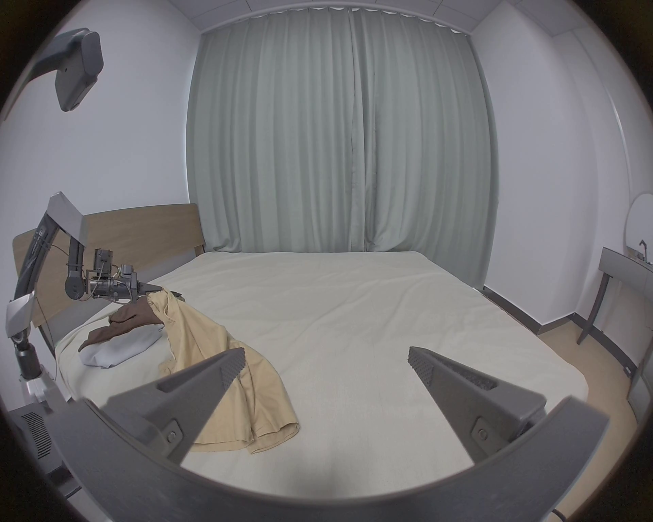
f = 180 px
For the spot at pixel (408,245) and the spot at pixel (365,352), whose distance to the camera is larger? The spot at pixel (408,245)
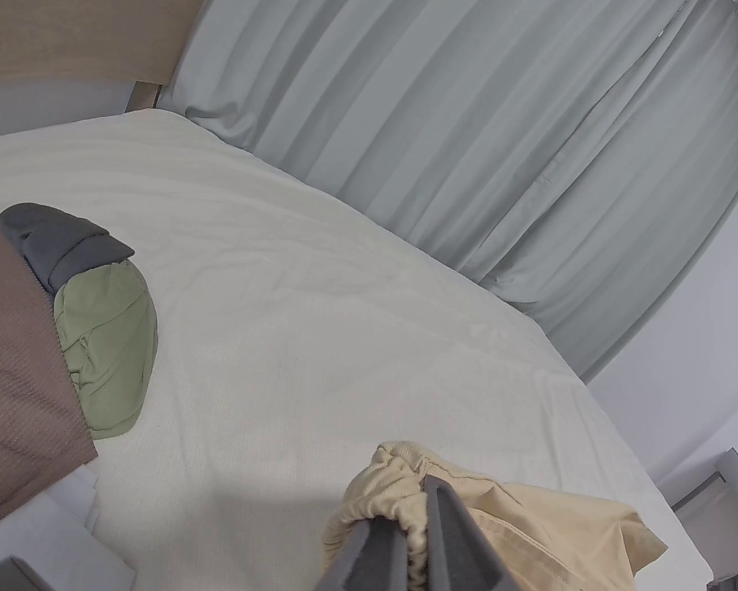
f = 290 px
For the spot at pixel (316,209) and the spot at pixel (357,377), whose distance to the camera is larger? The spot at pixel (316,209)
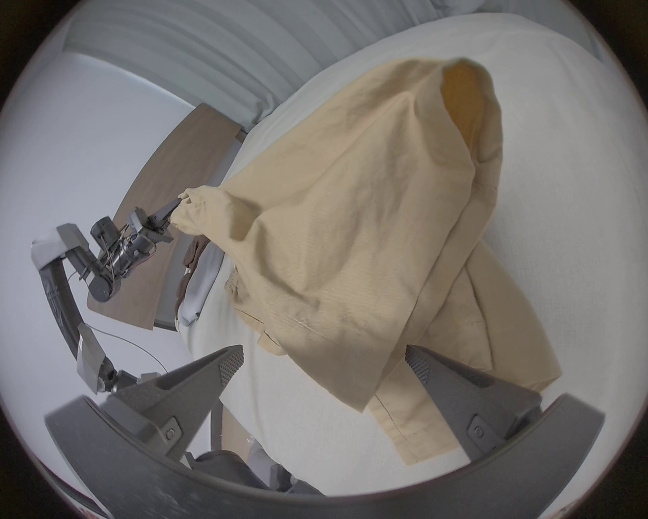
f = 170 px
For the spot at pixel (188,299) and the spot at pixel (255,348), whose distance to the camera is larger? The spot at pixel (188,299)
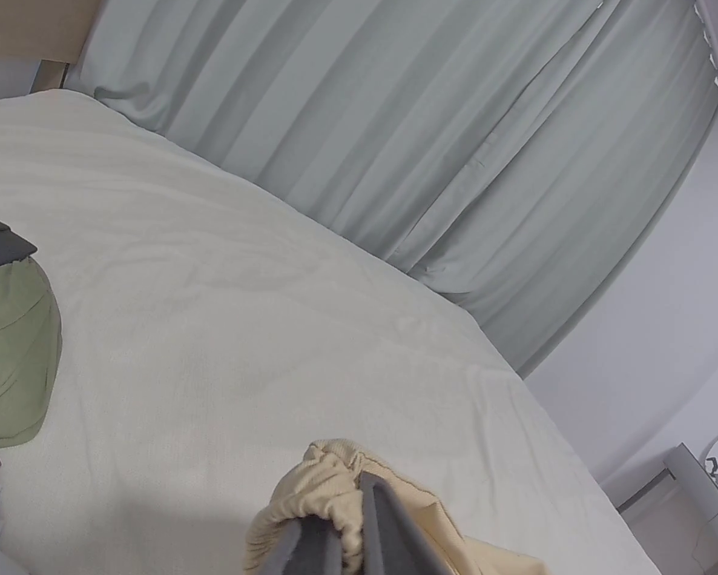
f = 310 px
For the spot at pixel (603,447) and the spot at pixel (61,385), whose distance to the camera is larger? The spot at pixel (603,447)
